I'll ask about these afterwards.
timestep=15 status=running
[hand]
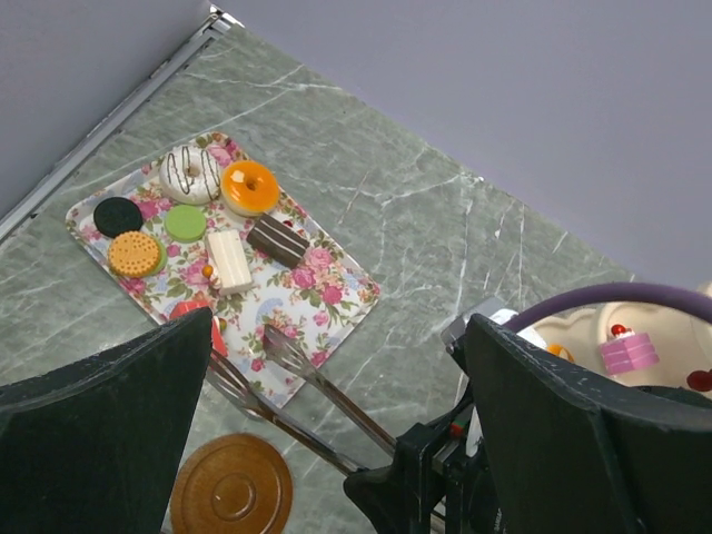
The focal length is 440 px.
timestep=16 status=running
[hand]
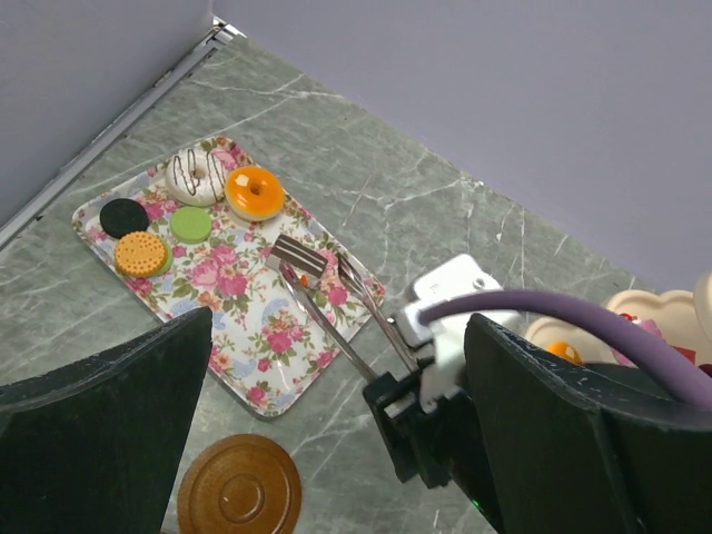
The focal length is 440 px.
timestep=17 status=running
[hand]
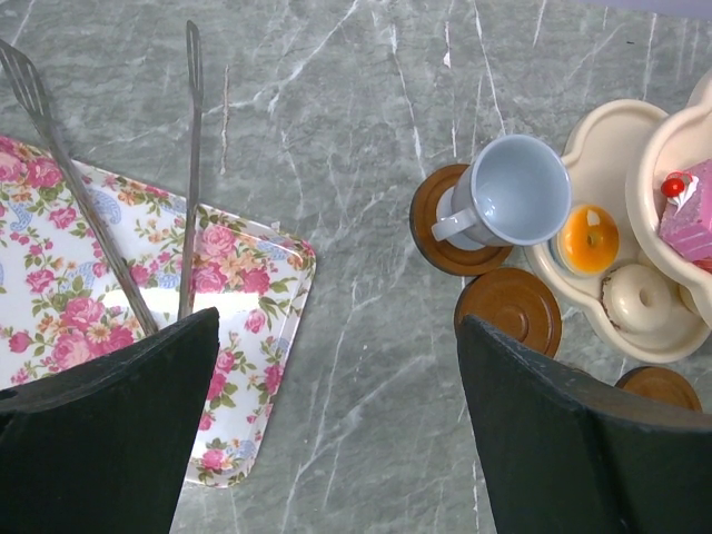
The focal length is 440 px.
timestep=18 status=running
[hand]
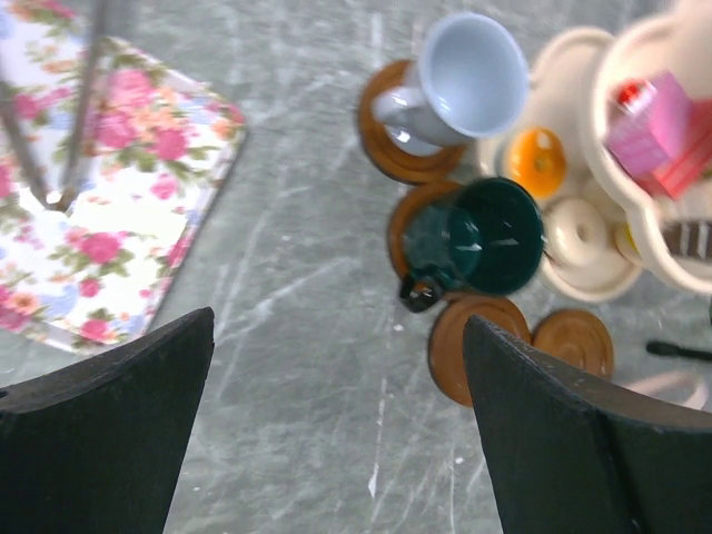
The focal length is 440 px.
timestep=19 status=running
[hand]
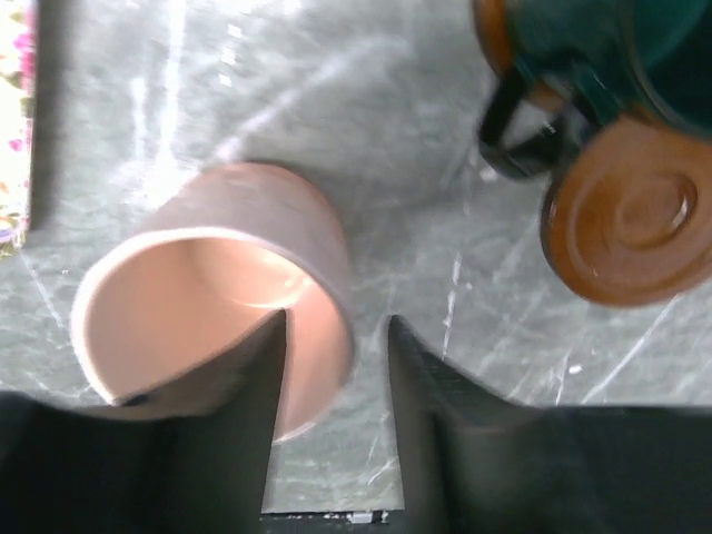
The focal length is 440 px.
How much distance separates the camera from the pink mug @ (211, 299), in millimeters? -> 219
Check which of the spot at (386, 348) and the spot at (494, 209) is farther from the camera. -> spot at (386, 348)
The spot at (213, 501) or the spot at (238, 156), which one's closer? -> spot at (213, 501)
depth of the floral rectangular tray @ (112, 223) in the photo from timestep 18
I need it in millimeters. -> 317
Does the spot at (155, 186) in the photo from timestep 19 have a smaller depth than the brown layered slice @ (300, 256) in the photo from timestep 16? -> yes
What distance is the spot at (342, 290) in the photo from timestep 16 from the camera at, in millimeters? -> 527
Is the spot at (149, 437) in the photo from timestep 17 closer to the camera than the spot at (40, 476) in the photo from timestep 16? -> no
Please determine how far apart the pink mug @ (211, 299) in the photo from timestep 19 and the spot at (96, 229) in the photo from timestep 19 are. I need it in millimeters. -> 64
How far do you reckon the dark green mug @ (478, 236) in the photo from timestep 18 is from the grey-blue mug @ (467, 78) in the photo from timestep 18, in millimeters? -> 133
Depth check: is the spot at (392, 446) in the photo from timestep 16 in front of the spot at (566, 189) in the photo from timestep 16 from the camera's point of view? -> yes
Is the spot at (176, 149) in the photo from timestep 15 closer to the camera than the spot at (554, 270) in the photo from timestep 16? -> yes
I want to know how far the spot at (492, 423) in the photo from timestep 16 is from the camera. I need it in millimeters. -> 117
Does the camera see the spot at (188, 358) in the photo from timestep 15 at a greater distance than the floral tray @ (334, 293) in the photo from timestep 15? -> no
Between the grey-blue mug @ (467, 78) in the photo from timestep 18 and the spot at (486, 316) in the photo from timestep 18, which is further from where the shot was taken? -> spot at (486, 316) in the photo from timestep 18
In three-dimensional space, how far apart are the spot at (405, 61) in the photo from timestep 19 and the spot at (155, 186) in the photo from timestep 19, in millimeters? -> 125
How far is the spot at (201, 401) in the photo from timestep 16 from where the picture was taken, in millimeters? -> 421
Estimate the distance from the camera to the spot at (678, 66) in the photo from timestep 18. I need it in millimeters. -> 311
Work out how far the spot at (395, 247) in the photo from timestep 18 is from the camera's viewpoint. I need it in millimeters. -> 382
